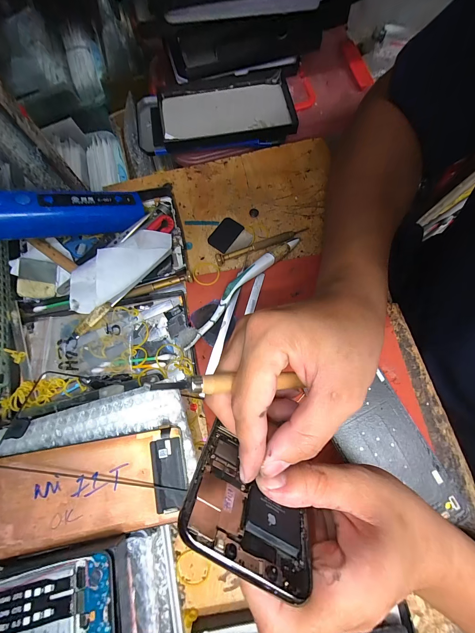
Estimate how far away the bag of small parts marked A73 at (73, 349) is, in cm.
25.6
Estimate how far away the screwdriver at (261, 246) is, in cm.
28.8
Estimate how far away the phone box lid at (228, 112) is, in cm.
34.1
